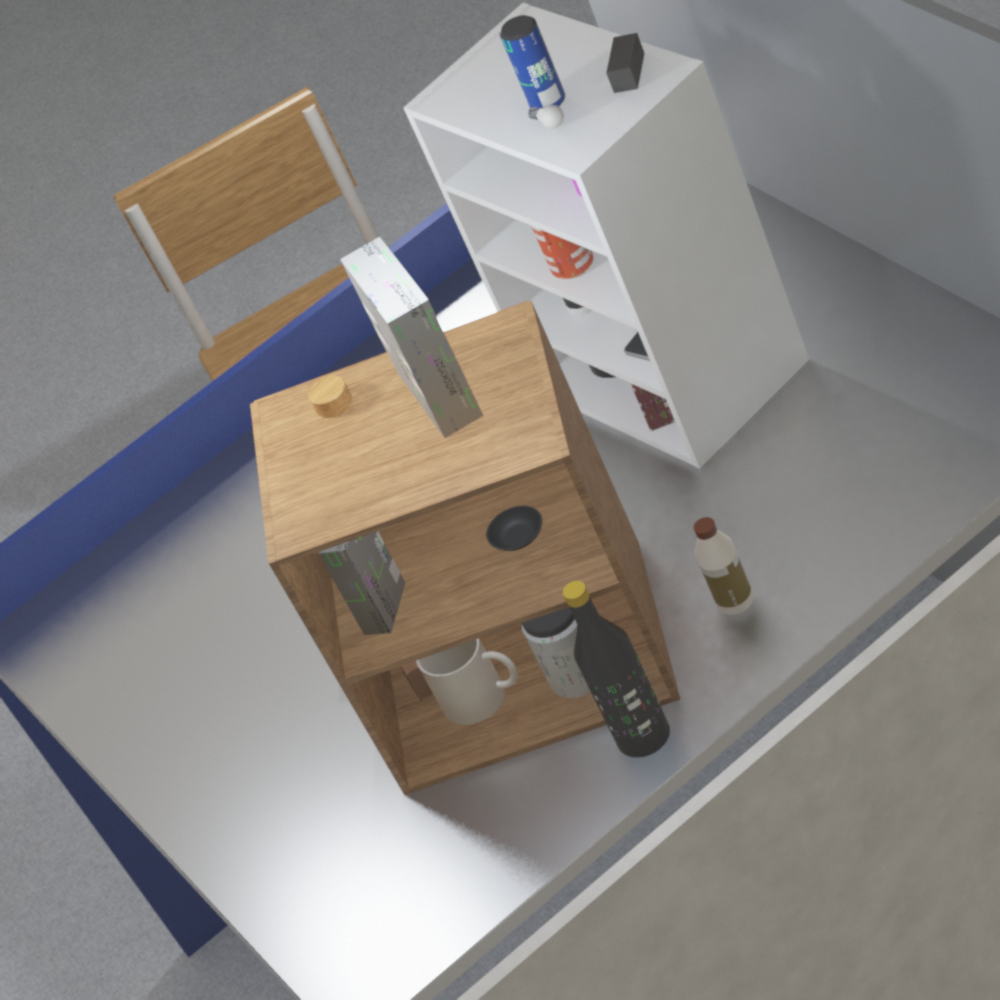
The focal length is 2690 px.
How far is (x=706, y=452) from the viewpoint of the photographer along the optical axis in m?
3.948

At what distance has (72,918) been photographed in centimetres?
496.4

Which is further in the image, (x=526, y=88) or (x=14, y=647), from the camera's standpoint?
(x=14, y=647)

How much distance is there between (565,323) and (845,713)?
99.4 centimetres

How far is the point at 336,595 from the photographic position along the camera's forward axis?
365.4cm

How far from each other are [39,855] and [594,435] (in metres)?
1.638

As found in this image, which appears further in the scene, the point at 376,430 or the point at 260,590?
the point at 260,590

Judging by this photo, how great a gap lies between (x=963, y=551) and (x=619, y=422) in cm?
87.7

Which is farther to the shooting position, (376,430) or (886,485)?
(886,485)

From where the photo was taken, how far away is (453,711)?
12.216 feet

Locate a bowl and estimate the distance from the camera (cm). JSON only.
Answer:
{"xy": [514, 528], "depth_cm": 362.1}

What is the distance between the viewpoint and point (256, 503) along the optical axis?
423.4cm

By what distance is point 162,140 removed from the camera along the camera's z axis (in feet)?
21.926

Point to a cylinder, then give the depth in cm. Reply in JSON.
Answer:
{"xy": [330, 396], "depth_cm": 352.3}

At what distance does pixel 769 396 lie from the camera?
400.1 centimetres

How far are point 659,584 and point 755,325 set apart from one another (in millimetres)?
416

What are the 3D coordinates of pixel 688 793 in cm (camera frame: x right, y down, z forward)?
(32.7, 51.0, 467.7)

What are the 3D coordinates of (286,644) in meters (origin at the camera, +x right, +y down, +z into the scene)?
(-0.316, 0.214, 3.989)

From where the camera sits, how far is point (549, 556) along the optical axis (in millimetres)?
3567
